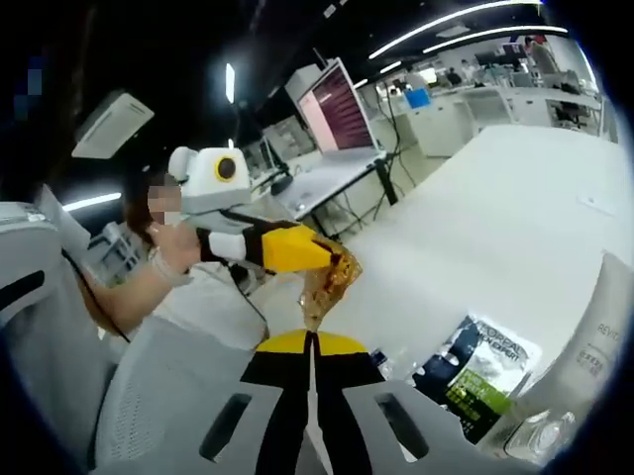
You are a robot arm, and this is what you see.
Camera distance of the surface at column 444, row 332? Around 19.4 cm
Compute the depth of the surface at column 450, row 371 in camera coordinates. Around 14.9 cm
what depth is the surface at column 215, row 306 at Around 48.1 cm
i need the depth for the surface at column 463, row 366 Around 14.4 cm
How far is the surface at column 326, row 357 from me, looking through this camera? Around 8.0 cm
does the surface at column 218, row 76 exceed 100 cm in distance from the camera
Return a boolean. True
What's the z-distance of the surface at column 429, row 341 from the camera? Around 19.7 cm
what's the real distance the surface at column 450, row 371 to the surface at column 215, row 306 Around 51.7 cm
